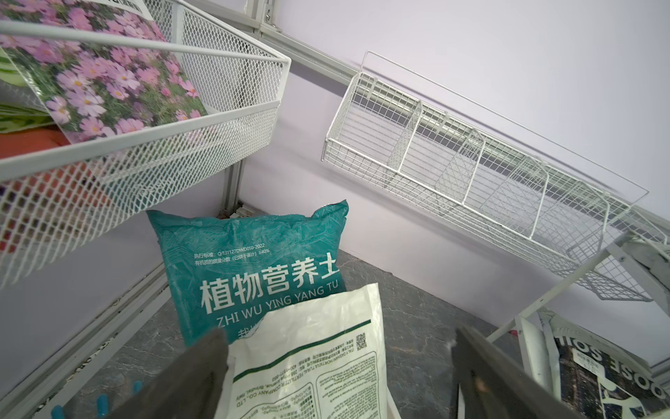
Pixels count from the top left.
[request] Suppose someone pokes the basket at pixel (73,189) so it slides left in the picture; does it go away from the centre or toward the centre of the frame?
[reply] away from the centre
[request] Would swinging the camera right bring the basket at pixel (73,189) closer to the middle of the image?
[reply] no
